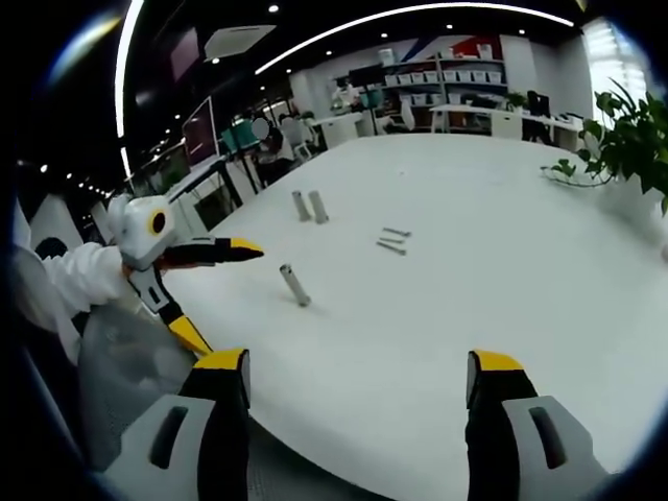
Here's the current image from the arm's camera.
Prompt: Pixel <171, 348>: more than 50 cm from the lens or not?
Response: no

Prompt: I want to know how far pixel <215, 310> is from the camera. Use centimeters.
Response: That's 30.3 cm.

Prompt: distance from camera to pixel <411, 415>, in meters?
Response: I'd say 0.146 m.

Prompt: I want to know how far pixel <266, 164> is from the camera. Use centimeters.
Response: About 224.9 cm from the camera.

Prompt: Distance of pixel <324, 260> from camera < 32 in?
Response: yes

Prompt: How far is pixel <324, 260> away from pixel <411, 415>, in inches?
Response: About 9.8 in apart.

